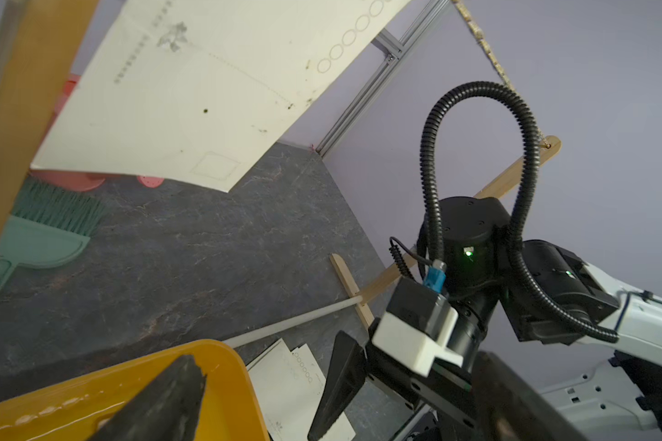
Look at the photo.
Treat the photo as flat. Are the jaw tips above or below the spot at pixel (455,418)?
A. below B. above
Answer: B
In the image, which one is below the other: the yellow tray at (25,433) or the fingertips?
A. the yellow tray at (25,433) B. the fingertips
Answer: A
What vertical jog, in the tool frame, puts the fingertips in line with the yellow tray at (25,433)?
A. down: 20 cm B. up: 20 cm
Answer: A
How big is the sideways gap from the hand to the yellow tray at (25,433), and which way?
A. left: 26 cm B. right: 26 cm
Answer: A
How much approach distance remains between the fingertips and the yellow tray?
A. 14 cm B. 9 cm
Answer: B
